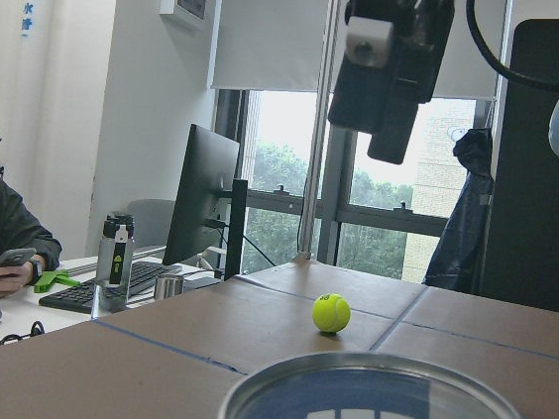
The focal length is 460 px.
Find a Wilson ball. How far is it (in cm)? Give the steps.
Pixel: (330, 309)
Edge pixels: (331, 293), (331, 332)
Apparent size = 332 - 293 = 39 px
Real size ≈ 6.3 cm
Depth = focal length × real size / apparent size = 460 × 6.3 / 39 = 74.3 cm
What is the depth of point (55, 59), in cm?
229.4
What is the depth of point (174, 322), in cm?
75.3
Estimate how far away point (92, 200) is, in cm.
223.0
